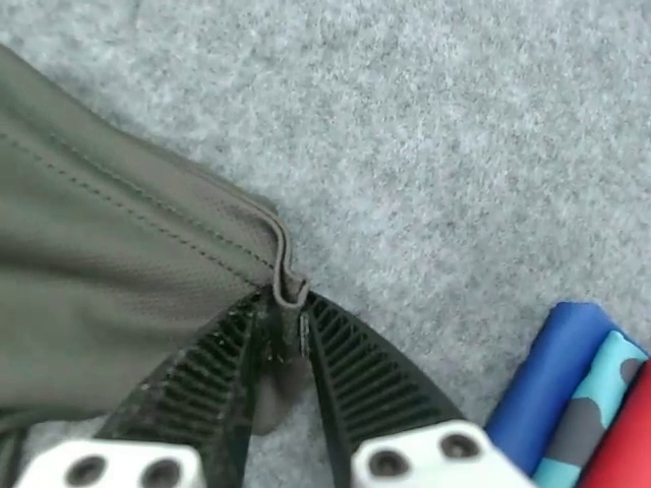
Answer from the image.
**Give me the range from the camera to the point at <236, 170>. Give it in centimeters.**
13.3

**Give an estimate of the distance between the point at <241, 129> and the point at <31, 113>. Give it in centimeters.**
5.2

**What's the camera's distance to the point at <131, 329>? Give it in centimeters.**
12.2

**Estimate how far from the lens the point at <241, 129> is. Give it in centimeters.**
13.3

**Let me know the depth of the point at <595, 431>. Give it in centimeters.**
13.7

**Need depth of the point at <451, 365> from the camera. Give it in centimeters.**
15.3

